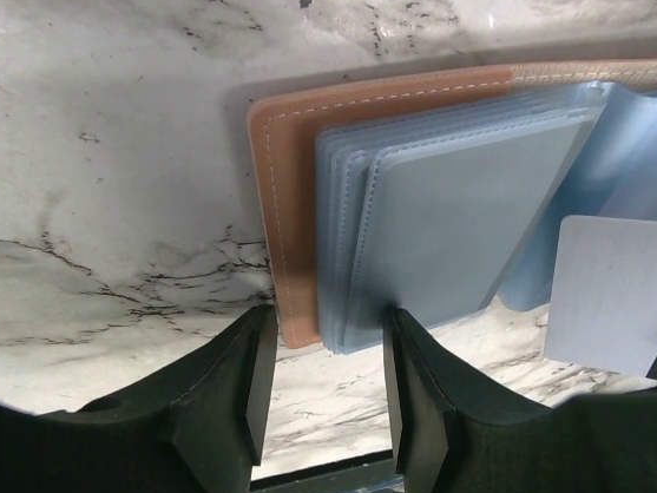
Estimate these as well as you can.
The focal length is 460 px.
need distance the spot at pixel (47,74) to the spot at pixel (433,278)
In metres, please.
0.104 metres
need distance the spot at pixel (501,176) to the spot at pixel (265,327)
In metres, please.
0.078 metres
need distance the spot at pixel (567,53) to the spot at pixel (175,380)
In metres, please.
0.116 metres
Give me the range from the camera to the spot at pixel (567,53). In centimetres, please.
11.1 centimetres
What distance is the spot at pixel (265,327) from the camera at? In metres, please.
0.138 metres
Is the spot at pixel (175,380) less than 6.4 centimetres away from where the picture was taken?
No
